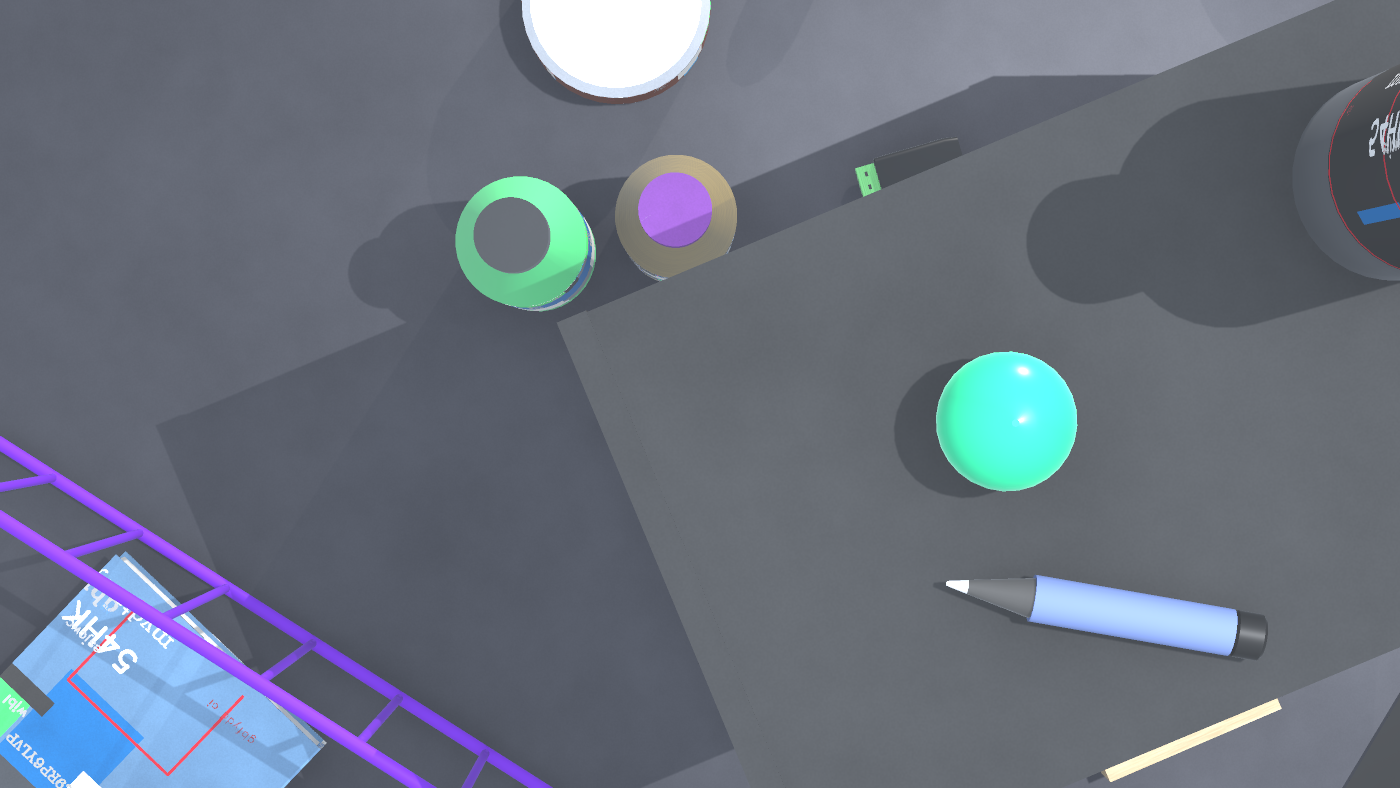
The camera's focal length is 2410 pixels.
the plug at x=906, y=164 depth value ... 43.5 in.
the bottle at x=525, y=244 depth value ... 37.7 in.
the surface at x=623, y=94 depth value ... 42.7 in.
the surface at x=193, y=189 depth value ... 43.9 in.
